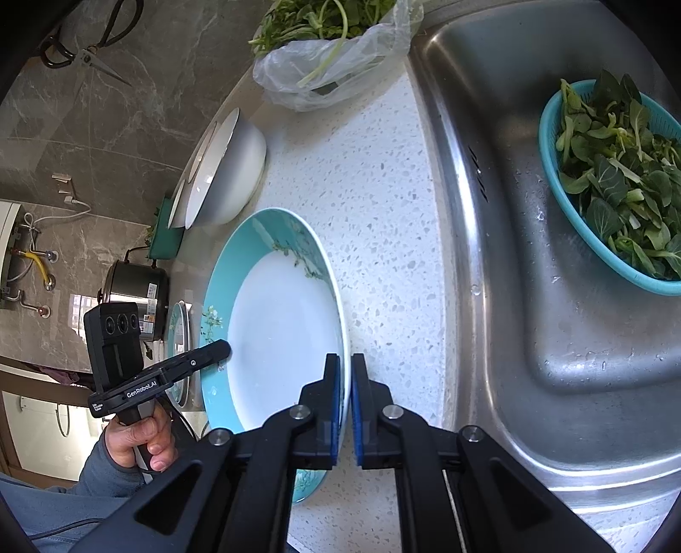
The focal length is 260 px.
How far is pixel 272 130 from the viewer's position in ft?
0.875

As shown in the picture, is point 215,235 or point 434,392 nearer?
point 434,392

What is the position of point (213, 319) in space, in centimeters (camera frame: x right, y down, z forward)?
(-12.3, 2.4, 22.9)

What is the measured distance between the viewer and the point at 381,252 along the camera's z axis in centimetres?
13.0

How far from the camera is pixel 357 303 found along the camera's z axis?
0.136m

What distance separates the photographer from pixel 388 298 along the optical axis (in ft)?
0.404

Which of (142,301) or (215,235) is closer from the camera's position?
(215,235)

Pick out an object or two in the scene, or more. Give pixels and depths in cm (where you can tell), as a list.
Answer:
- rice cooker (136, 289): 58.6 cm
- plate (281, 323): 18.5 cm
- steel sink (575, 277)

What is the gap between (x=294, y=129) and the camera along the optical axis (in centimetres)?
22.3

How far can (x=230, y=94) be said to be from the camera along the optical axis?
324 mm

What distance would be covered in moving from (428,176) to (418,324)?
0.243ft

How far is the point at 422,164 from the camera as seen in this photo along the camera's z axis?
0.119 meters

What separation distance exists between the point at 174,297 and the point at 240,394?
521mm

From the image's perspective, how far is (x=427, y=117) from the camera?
0.125 metres

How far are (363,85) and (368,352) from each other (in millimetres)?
192

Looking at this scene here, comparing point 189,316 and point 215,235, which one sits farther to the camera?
point 189,316

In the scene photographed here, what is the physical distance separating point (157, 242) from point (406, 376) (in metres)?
0.736

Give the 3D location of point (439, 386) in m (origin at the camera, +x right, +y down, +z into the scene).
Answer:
(0.042, 0.039, 0.099)
